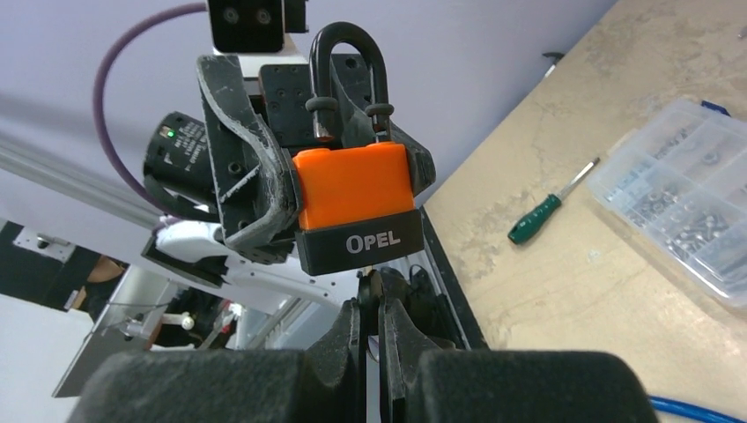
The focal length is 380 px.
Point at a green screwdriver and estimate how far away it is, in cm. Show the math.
Position in the image: (528, 226)
Edge pixels: (513, 241), (596, 157)
Size in the image = √((596 - 513)² + (241 - 157)²) = 118 px
Physical size ≈ 15.9 cm
Depth = focal length · physical size / size in the image = 380 · 15.9 / 118 = 51.2 cm
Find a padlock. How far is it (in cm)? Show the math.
Position in the image: (358, 216)
Edge pixels: (316, 35), (366, 265)
Size in the image = √((366 - 316)² + (265 - 35)²) = 235 px
Physical size ≈ 7.8 cm
Depth = focal length · physical size / size in the image = 380 · 7.8 / 235 = 12.6 cm
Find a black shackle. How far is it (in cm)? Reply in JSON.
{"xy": [338, 33], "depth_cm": 12.5}
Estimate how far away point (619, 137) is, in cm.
50.3
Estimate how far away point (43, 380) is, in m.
2.177
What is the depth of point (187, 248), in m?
0.446
